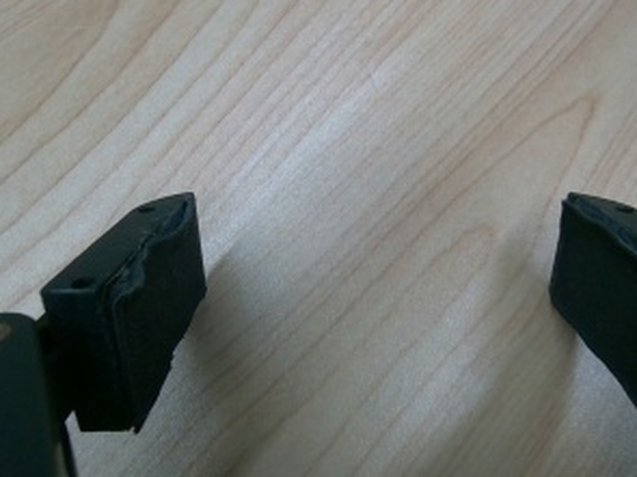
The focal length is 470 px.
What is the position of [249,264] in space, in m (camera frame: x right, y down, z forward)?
(-0.015, 0.006, 0.106)

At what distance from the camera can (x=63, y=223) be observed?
0.112m

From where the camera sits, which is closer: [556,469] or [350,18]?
[556,469]

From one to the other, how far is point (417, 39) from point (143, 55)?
0.246 feet

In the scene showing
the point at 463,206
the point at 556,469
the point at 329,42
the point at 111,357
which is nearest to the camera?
the point at 111,357

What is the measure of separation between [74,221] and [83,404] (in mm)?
59

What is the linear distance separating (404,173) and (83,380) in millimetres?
79

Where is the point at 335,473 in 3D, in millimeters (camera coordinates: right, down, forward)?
(3, 45, 89)

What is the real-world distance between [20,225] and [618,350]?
0.126 metres

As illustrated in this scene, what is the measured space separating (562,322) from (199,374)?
77 mm

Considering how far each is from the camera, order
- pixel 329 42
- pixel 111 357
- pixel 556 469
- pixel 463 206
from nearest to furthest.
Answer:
pixel 111 357 → pixel 556 469 → pixel 463 206 → pixel 329 42

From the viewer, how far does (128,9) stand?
13.6cm

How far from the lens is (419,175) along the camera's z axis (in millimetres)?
112

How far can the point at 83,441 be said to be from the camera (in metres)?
0.094

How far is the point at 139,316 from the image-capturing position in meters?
0.068

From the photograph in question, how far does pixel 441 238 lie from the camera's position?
106 millimetres

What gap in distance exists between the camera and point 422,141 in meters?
0.115

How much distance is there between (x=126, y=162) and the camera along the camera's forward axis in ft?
0.384

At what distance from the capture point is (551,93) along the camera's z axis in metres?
0.119

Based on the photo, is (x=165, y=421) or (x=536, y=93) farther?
(x=536, y=93)

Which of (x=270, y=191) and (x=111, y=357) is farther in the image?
(x=270, y=191)

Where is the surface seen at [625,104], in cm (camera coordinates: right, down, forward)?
(8.0, -3.5, 11.6)

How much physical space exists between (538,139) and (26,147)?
0.128m
